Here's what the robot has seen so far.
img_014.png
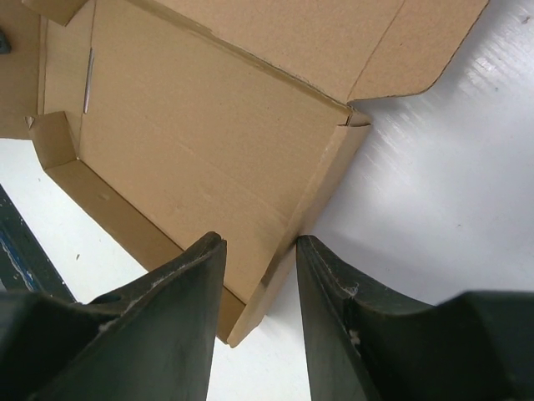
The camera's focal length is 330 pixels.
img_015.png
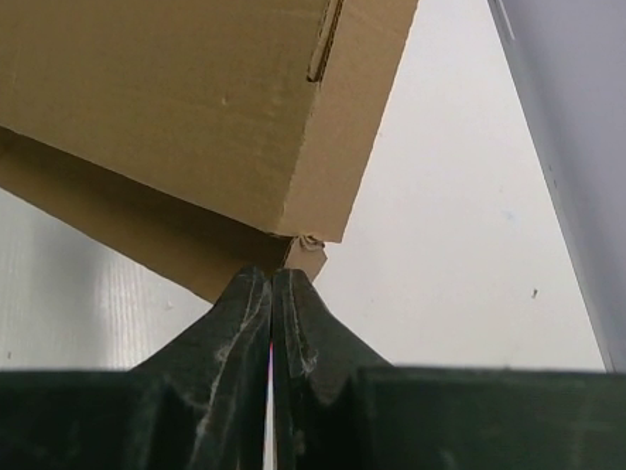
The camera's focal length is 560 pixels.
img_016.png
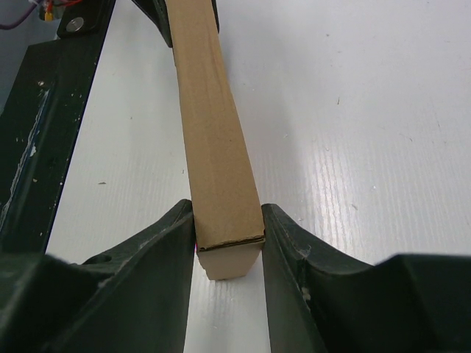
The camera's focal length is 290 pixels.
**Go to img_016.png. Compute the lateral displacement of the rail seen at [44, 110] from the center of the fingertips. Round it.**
10 inches left, more or less.

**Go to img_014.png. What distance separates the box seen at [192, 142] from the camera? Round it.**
Maybe 8 inches.

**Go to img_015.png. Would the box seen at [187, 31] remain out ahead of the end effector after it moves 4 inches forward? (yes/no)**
no

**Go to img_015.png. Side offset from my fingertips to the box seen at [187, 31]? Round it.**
My estimate is 1 inch left.

